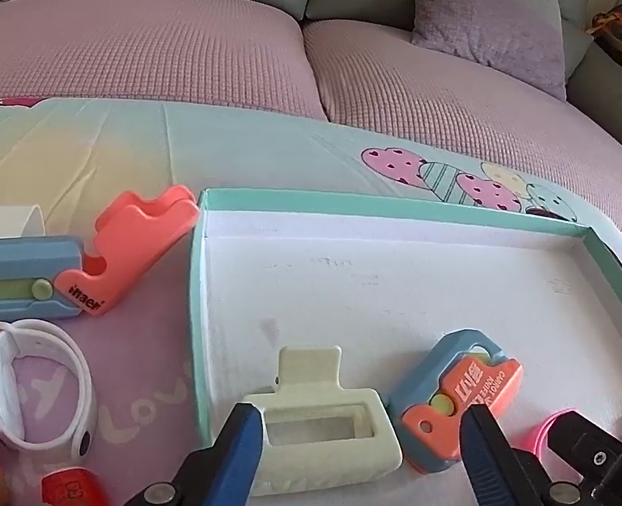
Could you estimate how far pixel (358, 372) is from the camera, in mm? ~180 millimeters
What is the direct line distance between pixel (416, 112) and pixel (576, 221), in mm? ~217 millimeters
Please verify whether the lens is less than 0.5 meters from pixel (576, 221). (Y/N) Y
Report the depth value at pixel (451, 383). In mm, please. ~160 millimeters
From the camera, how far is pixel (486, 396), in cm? ~15.8 centimeters
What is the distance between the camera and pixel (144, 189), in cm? ~23.3 centimeters
